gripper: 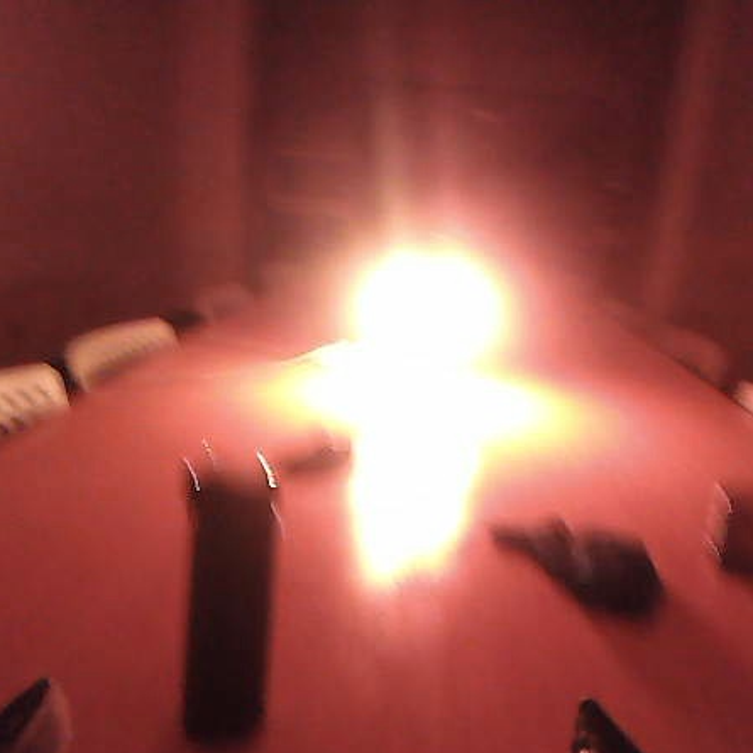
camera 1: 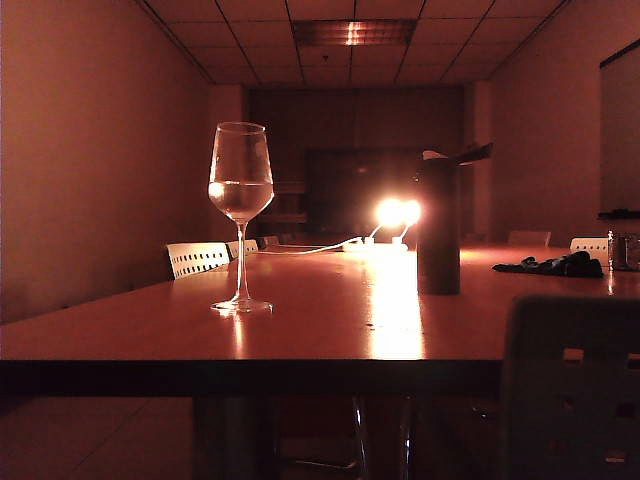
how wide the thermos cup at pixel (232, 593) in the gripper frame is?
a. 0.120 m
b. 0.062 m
b
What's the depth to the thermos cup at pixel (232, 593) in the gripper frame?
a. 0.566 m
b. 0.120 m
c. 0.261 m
a
